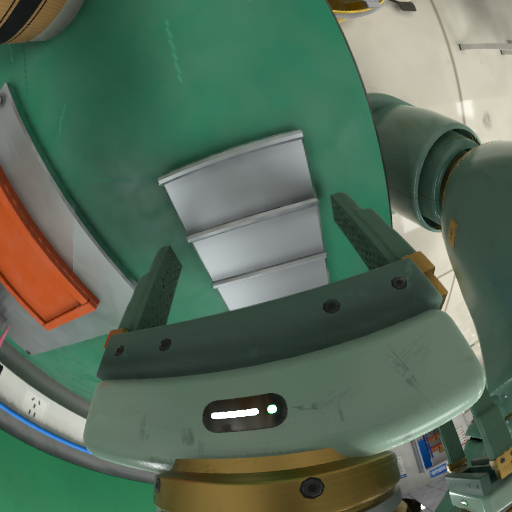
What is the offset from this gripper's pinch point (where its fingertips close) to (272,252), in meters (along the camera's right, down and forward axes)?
(0.016, 0.013, 0.031)

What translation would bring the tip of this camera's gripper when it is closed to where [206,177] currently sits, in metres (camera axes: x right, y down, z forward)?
(-0.029, -0.036, -0.006)

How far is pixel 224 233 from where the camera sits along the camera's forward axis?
171mm

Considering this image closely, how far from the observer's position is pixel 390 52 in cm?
60.3

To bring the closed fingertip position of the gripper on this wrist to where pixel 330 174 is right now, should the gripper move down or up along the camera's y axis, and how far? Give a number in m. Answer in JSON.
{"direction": "up", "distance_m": 0.043}

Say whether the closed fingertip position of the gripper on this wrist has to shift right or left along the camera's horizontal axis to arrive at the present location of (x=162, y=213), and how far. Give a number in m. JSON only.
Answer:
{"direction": "left", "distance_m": 0.068}

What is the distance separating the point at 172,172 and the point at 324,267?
14.2cm

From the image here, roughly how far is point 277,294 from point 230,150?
0.430ft

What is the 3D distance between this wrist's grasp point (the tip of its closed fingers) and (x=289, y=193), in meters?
0.04

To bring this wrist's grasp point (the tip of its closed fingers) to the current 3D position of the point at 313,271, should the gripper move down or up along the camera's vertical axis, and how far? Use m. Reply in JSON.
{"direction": "down", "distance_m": 0.029}

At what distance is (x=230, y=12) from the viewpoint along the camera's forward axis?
8.7cm

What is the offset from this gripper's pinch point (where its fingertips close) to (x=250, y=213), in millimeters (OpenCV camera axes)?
(-1, -14, 11)

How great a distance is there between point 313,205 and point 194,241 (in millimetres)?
89

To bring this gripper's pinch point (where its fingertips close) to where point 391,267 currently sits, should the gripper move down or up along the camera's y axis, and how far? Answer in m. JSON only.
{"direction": "down", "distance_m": 0.019}

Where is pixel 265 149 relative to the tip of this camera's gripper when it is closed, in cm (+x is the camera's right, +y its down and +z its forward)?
(0.9, -5.2, -1.5)

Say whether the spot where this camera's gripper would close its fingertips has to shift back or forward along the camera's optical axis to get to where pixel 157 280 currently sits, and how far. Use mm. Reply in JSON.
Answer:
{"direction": "back", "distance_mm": 27}

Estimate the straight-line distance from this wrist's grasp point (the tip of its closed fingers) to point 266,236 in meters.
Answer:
0.03

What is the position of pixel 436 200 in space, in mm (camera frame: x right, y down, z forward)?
(416, -128, 414)

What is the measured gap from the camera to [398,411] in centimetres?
3.1

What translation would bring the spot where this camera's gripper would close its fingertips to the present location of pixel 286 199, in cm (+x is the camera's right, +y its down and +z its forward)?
(2.4, -2.3, 0.6)
